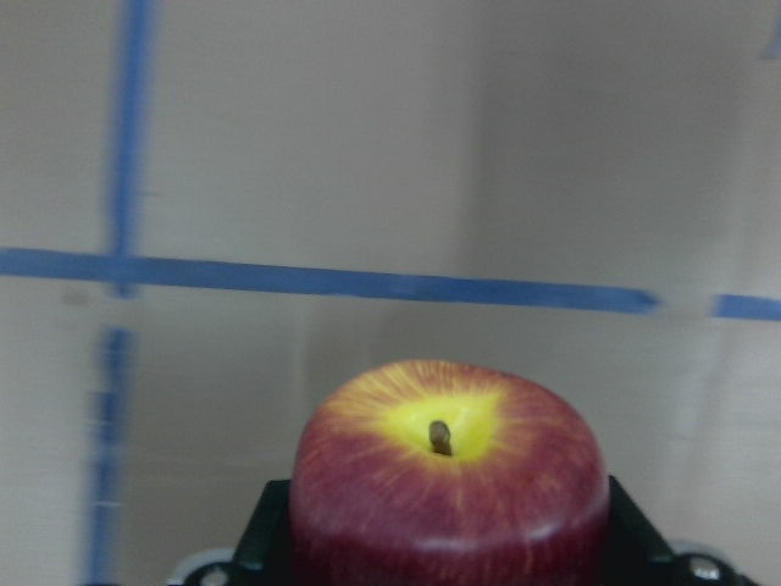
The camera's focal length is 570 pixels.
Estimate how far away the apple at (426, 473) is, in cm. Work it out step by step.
Physical size ~ 7.6 cm
Endpoints: (293, 473), (605, 473)
Size in pixels = 605 - 293 = 312 px
Distance from the camera = focal length * physical size / size in pixels = 570 * 7.6 / 312 = 13.9 cm
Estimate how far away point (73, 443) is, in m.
0.217
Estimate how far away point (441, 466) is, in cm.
13.1
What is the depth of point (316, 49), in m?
0.204
